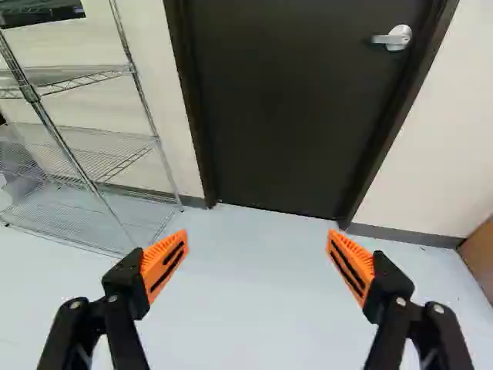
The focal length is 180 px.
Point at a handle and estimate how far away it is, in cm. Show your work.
Position in the image: (395, 38)
Opposite edges: (389, 31), (397, 50)
Span in the image = sqrt((397 - 389)^2 + (50 - 31)^2) = 21 px
Real span ≈ 7.5 cm
Distance = focal length * real span / span in the image = 180 * 7.5 / 21 = 64.3 cm
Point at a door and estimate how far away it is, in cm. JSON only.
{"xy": [284, 116], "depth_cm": 93.0}
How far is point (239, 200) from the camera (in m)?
1.361
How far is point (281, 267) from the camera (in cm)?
105.9
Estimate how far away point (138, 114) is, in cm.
100.4
